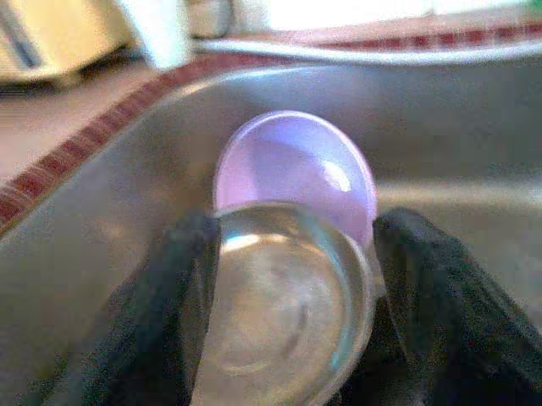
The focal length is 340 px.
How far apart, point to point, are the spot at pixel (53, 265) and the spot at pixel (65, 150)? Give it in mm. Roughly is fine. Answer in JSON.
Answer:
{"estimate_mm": 77}
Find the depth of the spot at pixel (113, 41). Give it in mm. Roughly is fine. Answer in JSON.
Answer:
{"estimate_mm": 344}
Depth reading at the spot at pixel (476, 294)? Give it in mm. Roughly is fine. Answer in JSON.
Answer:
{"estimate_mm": 61}
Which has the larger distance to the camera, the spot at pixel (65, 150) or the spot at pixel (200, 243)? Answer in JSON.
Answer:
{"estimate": "spot at pixel (65, 150)"}
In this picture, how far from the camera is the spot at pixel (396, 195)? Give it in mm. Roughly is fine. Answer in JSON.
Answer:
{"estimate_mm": 334}
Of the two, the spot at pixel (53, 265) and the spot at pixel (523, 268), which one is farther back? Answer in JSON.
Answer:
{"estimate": "spot at pixel (523, 268)"}
